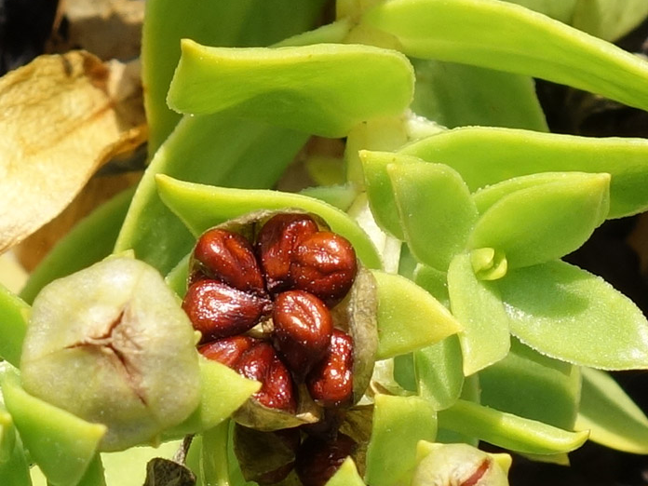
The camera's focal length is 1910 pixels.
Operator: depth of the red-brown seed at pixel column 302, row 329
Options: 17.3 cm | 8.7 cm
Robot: 8.7 cm
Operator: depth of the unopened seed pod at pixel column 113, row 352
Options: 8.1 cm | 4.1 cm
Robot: 8.1 cm
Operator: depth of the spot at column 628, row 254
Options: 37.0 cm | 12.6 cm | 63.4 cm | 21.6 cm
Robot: 12.6 cm
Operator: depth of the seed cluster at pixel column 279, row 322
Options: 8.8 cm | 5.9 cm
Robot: 8.8 cm
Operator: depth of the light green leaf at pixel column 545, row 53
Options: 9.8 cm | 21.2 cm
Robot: 9.8 cm
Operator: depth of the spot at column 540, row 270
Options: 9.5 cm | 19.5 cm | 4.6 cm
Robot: 9.5 cm
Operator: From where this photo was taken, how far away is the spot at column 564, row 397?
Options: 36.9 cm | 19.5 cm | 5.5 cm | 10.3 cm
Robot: 10.3 cm
